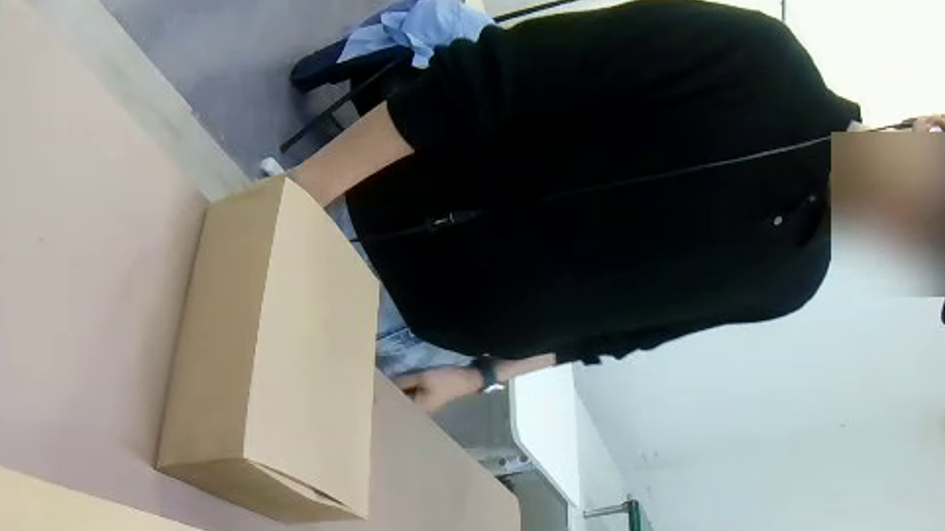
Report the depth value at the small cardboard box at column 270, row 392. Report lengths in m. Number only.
0.489
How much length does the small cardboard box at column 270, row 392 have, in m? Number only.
0.274
